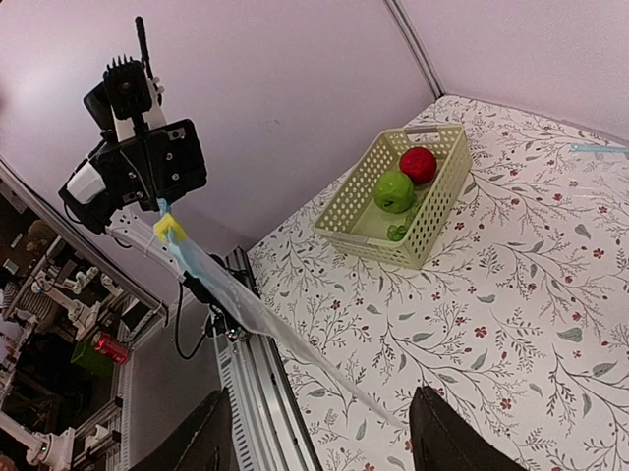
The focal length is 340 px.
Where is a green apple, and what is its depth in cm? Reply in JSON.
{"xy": [394, 195], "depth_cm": 58.3}
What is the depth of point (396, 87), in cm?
85.5
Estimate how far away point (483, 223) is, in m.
0.499
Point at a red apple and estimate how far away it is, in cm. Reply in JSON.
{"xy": [418, 162], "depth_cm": 60.1}
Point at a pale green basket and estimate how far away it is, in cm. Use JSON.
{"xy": [352, 223], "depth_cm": 67.4}
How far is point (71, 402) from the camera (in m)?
2.497
